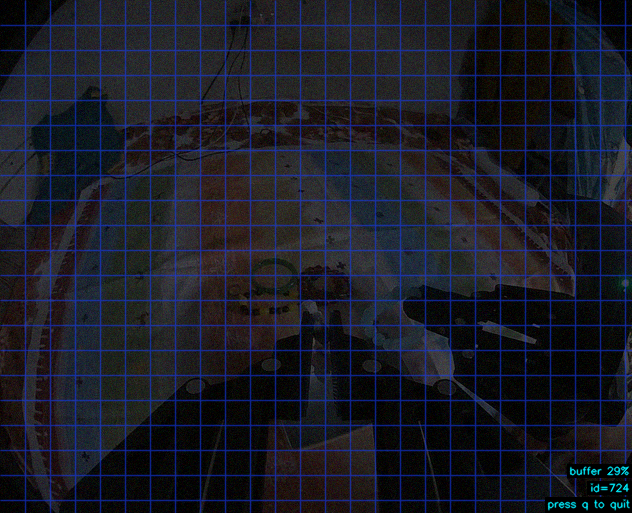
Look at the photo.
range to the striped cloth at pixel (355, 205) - 20.5 in
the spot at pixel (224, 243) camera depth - 15.8 in
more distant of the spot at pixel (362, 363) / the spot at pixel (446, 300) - the spot at pixel (446, 300)
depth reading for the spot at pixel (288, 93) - 32.9 in
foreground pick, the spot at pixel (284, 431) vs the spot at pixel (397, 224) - the spot at pixel (284, 431)
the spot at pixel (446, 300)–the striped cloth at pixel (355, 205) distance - 15.6 in
